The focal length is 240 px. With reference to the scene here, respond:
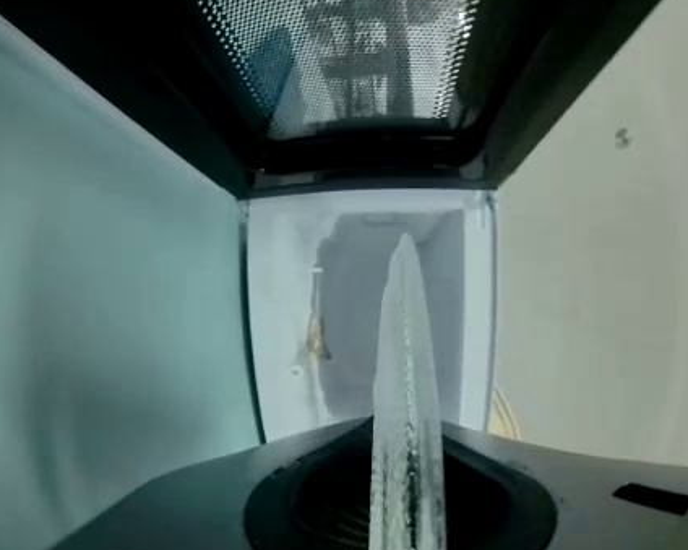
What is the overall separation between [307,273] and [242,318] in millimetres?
90

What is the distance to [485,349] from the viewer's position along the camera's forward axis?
19.1 cm

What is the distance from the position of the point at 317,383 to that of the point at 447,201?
20.8 cm

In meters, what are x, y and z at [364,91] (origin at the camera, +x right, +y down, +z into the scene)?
(0.008, -0.105, 0.124)

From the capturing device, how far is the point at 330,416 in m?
0.223

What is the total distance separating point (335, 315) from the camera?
0.224m

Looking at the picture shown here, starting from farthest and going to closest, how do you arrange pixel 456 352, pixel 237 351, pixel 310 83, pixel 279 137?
pixel 237 351 → pixel 456 352 → pixel 279 137 → pixel 310 83

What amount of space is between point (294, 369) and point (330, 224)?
0.140 meters

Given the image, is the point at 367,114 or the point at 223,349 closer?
the point at 367,114

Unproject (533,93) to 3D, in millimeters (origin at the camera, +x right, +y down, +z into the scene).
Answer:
(87, -93, 84)

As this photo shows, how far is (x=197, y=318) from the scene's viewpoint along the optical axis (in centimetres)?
19.4

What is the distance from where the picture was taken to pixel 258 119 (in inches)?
5.50

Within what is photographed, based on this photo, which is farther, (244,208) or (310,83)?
(244,208)

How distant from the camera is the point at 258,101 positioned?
129 millimetres

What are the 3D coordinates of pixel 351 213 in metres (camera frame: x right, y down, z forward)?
(0.006, -0.056, 0.220)

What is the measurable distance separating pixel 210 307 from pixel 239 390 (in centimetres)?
9.2

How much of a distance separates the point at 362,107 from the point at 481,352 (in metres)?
0.214

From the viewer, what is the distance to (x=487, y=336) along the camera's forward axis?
19.1 centimetres

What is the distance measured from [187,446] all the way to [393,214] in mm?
257

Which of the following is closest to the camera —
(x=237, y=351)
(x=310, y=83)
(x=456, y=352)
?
(x=310, y=83)

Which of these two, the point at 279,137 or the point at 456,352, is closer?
the point at 279,137

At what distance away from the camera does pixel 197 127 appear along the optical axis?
122 millimetres

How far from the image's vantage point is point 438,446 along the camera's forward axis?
2.78 inches
